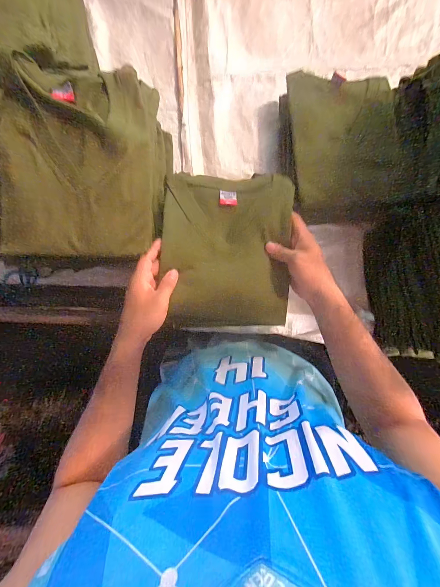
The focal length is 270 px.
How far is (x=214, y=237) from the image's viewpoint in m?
0.467

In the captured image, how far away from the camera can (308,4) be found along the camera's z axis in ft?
2.131

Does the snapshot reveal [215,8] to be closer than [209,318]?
No

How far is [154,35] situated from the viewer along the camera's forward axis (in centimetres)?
63.6

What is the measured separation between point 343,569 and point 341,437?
4.56 inches

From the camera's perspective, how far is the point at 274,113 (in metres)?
0.612

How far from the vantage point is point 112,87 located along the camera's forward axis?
0.397m

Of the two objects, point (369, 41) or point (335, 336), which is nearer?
point (335, 336)

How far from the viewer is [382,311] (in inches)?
21.90

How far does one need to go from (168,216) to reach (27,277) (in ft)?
1.224

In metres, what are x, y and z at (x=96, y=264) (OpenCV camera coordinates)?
(-0.289, -0.067, 0.623)

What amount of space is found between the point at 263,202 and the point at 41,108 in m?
0.359

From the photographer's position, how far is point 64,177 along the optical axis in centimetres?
38.3

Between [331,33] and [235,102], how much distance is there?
0.311 metres

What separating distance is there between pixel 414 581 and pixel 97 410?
0.367m

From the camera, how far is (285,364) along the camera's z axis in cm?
48.9

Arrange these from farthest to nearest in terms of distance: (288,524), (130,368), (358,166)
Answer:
(358,166) → (130,368) → (288,524)

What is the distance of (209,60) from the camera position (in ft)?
2.016

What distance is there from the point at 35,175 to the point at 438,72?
0.708 m

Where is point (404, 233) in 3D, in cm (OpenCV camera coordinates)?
(35.7, -11.6, 51.4)

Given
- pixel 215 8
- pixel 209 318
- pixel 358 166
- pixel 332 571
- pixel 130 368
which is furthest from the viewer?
pixel 215 8

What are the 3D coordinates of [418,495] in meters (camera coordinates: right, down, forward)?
(0.156, 0.159, 0.209)

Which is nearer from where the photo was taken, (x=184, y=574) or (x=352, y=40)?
(x=184, y=574)
